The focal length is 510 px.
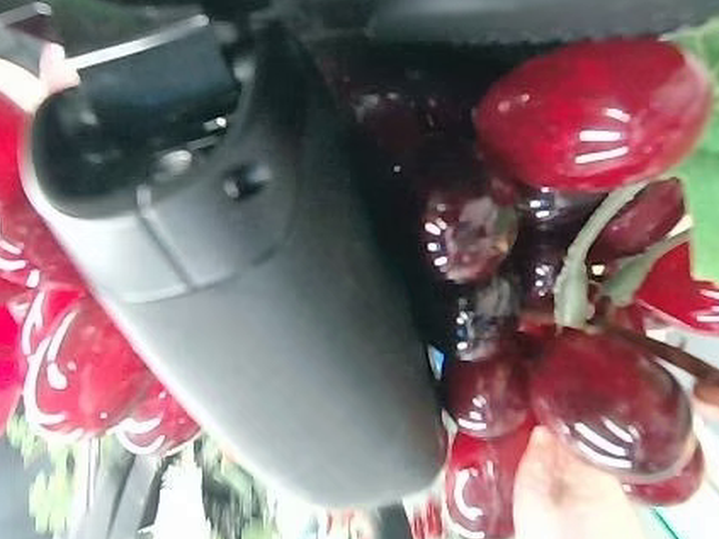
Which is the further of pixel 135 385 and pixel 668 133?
pixel 135 385

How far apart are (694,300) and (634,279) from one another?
13 mm

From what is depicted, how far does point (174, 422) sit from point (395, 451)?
0.165 feet

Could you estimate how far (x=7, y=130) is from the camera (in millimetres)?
92

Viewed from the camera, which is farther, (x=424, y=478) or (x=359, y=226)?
(x=424, y=478)

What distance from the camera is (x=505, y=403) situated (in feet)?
0.303

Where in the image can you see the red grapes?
(592, 118)

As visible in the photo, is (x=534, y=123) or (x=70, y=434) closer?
(x=534, y=123)

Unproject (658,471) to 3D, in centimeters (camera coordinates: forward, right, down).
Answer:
(8.5, 5.0, 3.4)

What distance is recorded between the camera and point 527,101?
6.5cm

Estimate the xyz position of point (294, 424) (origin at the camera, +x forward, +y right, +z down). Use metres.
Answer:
(0.074, -0.009, 0.021)

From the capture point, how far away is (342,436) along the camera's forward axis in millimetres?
77

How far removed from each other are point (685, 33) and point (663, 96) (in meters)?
0.036

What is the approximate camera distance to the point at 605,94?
0.059 meters

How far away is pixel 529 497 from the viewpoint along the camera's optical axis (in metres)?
0.102

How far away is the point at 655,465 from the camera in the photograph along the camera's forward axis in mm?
84

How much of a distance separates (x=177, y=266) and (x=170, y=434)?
0.071 meters

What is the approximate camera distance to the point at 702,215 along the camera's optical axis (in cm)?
8.2
